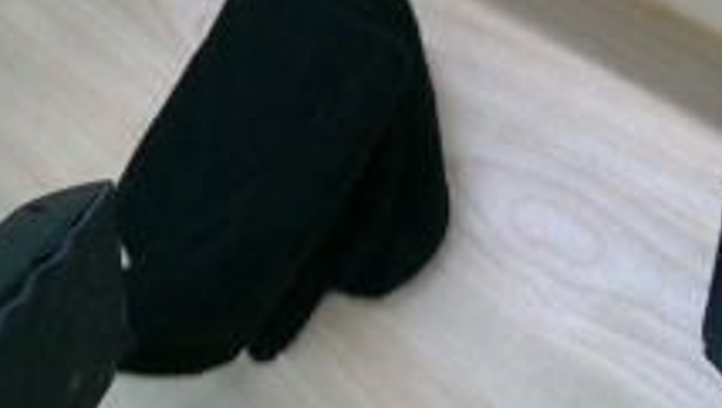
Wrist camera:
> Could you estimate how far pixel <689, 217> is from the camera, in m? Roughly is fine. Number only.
0.18
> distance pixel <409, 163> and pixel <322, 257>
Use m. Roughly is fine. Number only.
0.03
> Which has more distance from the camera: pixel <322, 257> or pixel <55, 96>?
pixel <55, 96>
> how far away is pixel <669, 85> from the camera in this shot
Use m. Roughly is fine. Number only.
0.19
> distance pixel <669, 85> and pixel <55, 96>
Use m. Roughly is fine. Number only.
0.19
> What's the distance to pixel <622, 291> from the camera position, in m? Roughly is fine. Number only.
0.17
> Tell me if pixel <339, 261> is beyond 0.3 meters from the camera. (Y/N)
N.
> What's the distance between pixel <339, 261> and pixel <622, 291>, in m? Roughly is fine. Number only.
0.07
